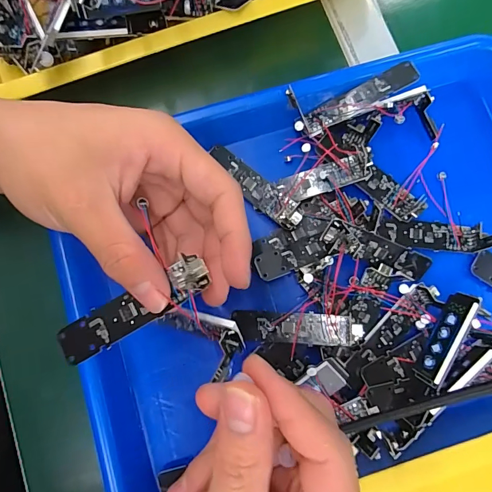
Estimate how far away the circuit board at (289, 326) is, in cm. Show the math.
Endpoints: (236, 325), (364, 332)
Actual size ≈ 7.9 cm
Size in the image = √((364 − 236)² + (332 − 325)²) = 128 px
Focal length ≈ 380 px
Depth = focal length × actual size / size in the image = 380 × 7.9 / 128 = 23.5 cm
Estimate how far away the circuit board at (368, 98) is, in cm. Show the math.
Endpoints: (305, 129), (416, 70)
Actual size ≈ 8.4 cm
Size in the image = √((416 − 305)² + (129 − 70)²) = 126 px
Depth = focal length × actual size / size in the image = 380 × 8.4 / 126 = 25.3 cm
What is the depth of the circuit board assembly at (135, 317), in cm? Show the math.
Endpoints: (62, 352), (205, 263)
Actual size ≈ 7.8 cm
Size in the image = √((205 − 62)² + (352 − 263)²) = 168 px
Depth = focal length × actual size / size in the image = 380 × 7.8 / 168 = 17.6 cm
